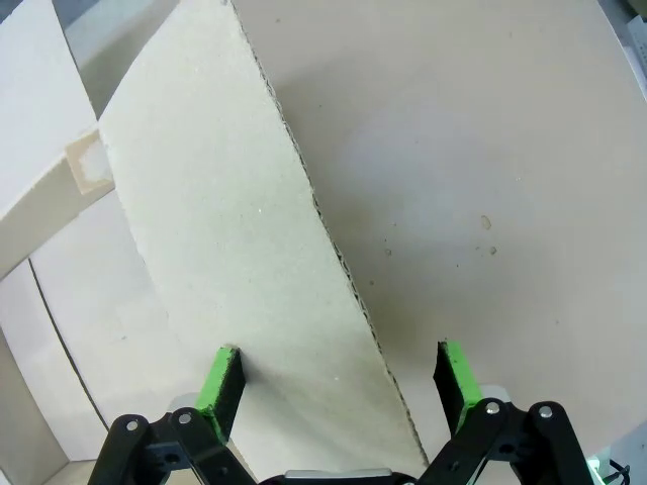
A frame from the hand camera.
What's the depth to pixel (426, 98)?
[A] 48.3 cm
[B] 25.1 cm
=> [B] 25.1 cm
What's the depth to pixel (309, 21)?
[A] 5.3 cm
[B] 25.4 cm
[C] 2.5 cm
[D] 11.7 cm
=> [B] 25.4 cm
What's the depth to pixel (290, 232)?
[A] 2.7 cm
[B] 10.7 cm
[C] 1.4 cm
[D] 5.4 cm
=> [B] 10.7 cm
What's the depth to pixel (117, 225)?
[A] 28.8 cm
[B] 45.3 cm
=> [A] 28.8 cm
What's the depth to pixel (268, 222)?
[A] 21.7 cm
[B] 5.6 cm
[C] 2.8 cm
[D] 11.0 cm
=> [D] 11.0 cm
What's the depth to pixel (339, 60)?
[A] 25.5 cm
[B] 12.9 cm
[C] 99.9 cm
[D] 50.5 cm
=> [A] 25.5 cm
What distance separates pixel (117, 225) from pixel (426, 98)?
[A] 27.6 cm
[B] 47.6 cm
[C] 81.9 cm
=> [A] 27.6 cm
